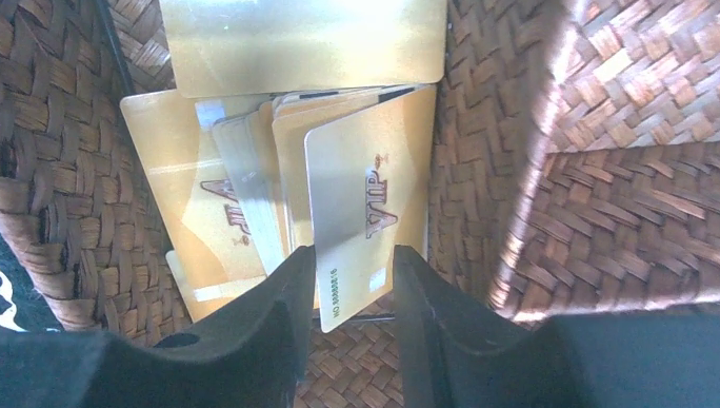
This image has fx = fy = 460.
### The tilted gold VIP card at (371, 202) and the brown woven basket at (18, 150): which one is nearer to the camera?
The brown woven basket

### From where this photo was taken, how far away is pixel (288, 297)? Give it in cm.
10.1 centimeters

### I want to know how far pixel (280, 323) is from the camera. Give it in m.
0.089 meters

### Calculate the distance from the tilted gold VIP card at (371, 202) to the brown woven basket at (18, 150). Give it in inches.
4.1 inches

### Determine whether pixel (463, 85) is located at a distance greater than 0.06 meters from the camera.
Yes

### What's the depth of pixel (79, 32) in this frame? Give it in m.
0.124 meters

